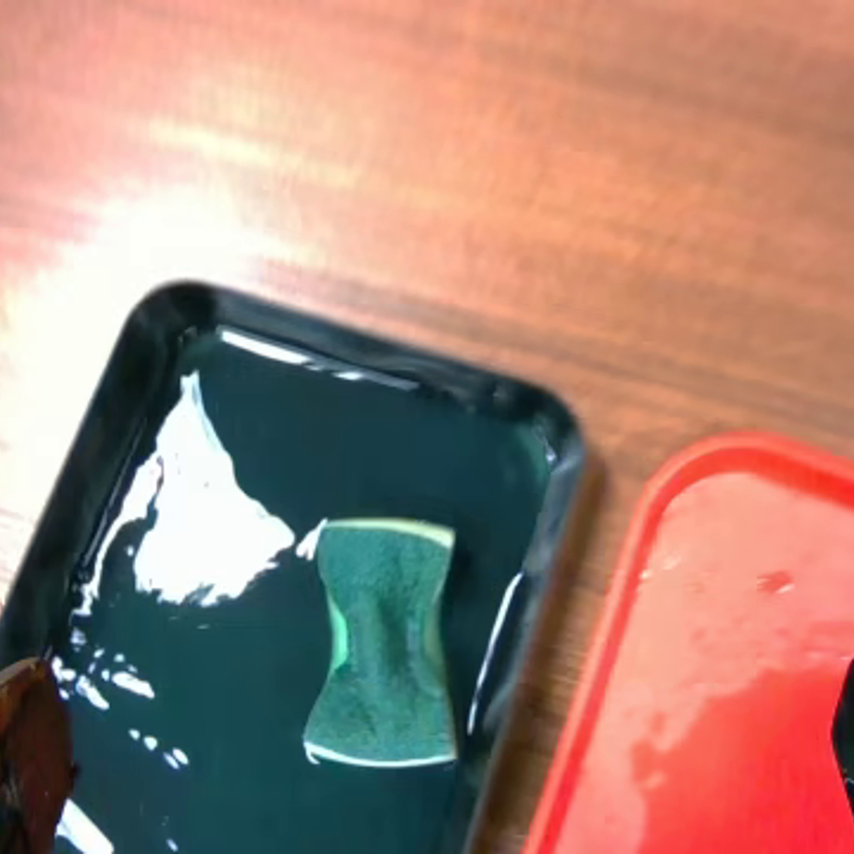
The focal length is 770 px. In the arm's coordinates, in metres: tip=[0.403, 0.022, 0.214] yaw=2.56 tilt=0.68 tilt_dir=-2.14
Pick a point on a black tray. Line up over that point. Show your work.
Black tray: at (366, 428)
Spot straight below the gripper: (455, 636)
Offset right in the picture ≈ -0.039 m
Offset up in the picture ≈ 0.086 m
Picture right, in the arm's axes = (cos(yaw), sin(yaw)) = (cos(2.56), sin(2.56)) = (-0.836, 0.549)
Picture up, in the arm's axes = (-sin(yaw), cos(yaw)) = (-0.549, -0.836)
Move = offset right × picture right + offset up × picture up = -0.039 × (-0.836, 0.549) + 0.086 × (-0.549, -0.836) = (-0.015, -0.093) m
New position = tip + move = (0.403, 0.022) + (-0.015, -0.093) = (0.388, -0.071) m
Length of the move = √((-0.015)² + (-0.093)²) = 0.094 m
Lined up before the move (within 0.02 m)? 0.094 ≥ 0.02, so no
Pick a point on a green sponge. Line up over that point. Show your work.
Green sponge: at (383, 715)
Spot straight below the gripper: (455, 636)
Offset right in the picture ≈ -0.026 m
Offset up in the picture ≈ -0.026 m
Picture right, in the arm's axes = (cos(yaw), sin(yaw)) = (cos(2.56), sin(2.56)) = (-0.836, 0.549)
Picture up, in the arm's axes = (-sin(yaw), cos(yaw)) = (-0.549, -0.836)
Move = offset right × picture right + offset up × picture up = -0.026 × (-0.836, 0.549) + (-0.026) × (-0.549, -0.836) = (0.036, 0.007) m
New position = tip + move = (0.403, 0.022) + (0.036, 0.007) = (0.439, 0.029) m
Length of the move = √(0.036² + 0.007²) = 0.037 m
Lined up before the move (within 0.02 m)? 0.037 ≥ 0.02, so no
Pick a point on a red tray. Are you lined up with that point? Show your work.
Red tray: at (802, 565)
Spot straight below the gripper: (455, 636)
Offset right in the picture ≈ 0.145 m
Offset up in the picture ≈ 0.029 m
Picture right, in the arm's axes = (cos(yaw), sin(yaw)) = (cos(2.56), sin(2.56)) = (-0.836, 0.549)
Picture up, in the arm's axes = (-sin(yaw), cos(yaw)) = (-0.549, -0.836)
Move = offset right × picture right + offset up × picture up = 0.145 × (-0.836, 0.549) + 0.029 × (-0.549, -0.836) = (-0.137, 0.055) m
New position = tip + move = (0.403, 0.022) + (-0.137, 0.055) = (0.266, 0.077) m
Length of the move = √((-0.137)² + 0.055²) = 0.148 m
Lined up (within 0.02 m)? 0.148 ≥ 0.02, so no
